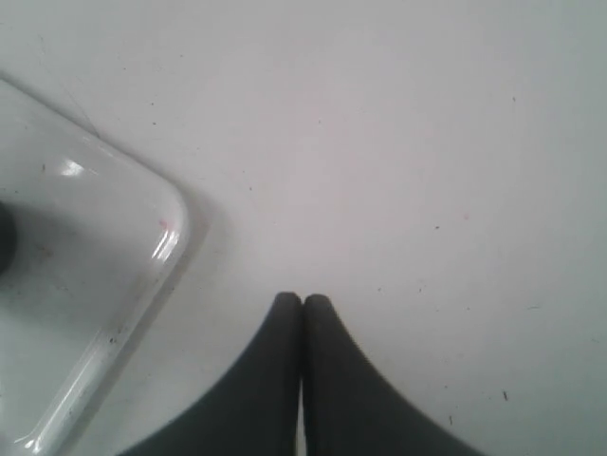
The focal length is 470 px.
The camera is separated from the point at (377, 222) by 28.8 cm.
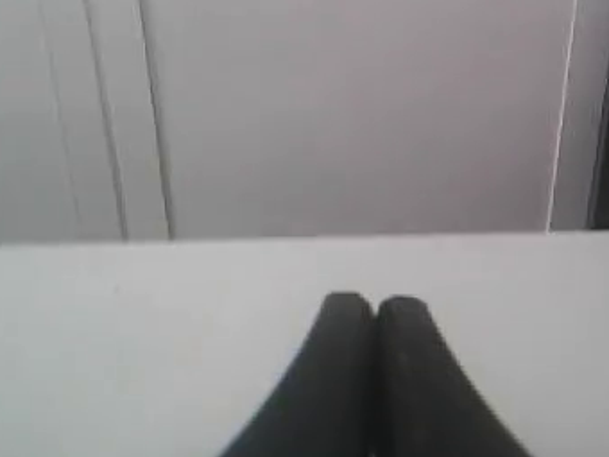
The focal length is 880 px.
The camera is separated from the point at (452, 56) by 103.9 cm.
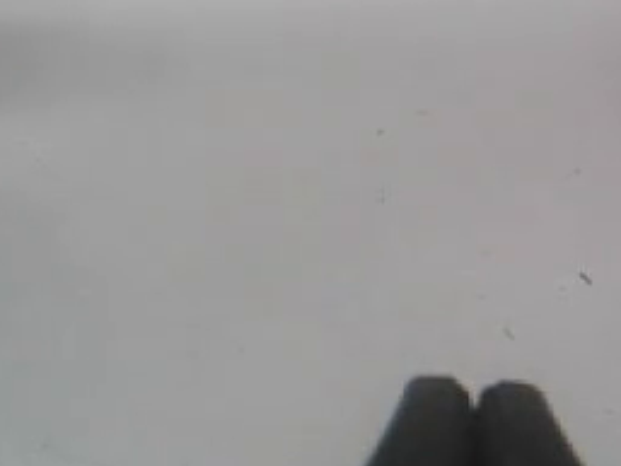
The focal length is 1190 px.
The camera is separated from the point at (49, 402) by 34.5 cm.
